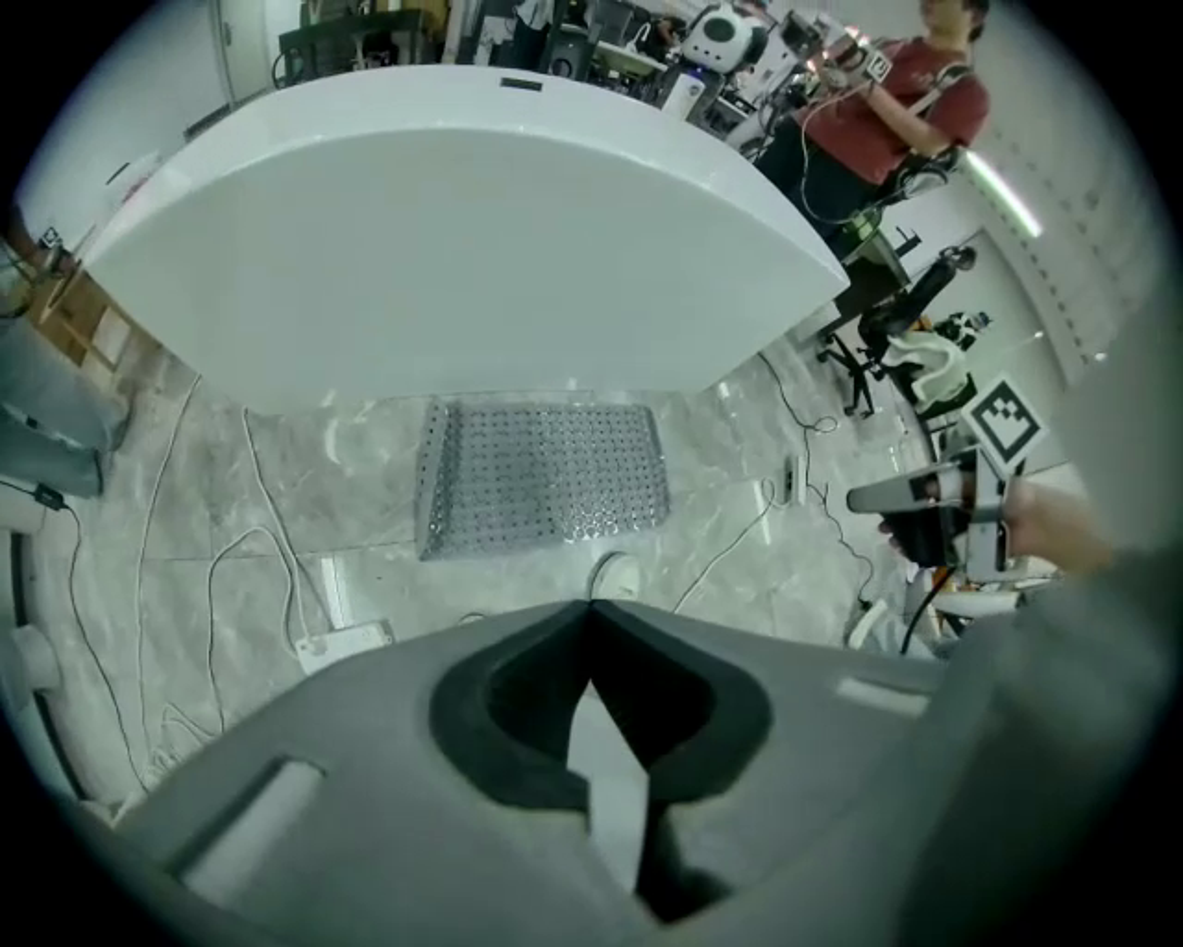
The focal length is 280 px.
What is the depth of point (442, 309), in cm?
38.9
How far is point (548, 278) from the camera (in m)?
0.38
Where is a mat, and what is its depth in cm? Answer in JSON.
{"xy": [542, 470], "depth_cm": 66.8}
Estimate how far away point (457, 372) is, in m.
0.57
